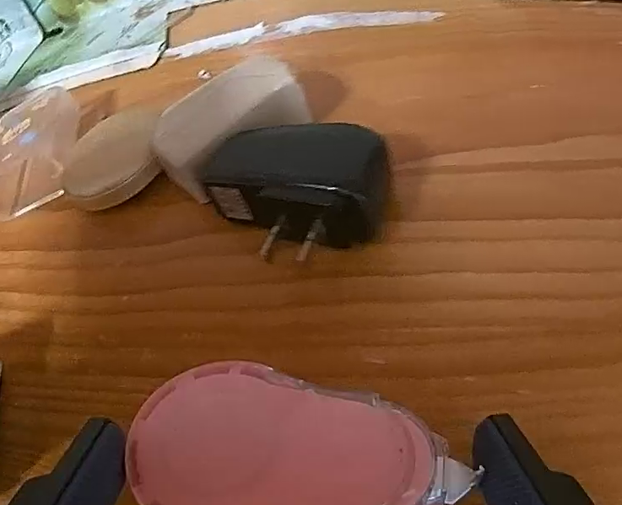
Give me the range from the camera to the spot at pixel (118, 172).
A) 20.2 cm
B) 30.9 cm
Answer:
A) 20.2 cm
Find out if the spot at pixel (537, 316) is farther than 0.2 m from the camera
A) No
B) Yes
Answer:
A) No
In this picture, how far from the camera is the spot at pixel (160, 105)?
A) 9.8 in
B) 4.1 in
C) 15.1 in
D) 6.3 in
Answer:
A) 9.8 in
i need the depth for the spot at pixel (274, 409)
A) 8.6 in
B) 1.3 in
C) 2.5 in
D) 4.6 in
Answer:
D) 4.6 in
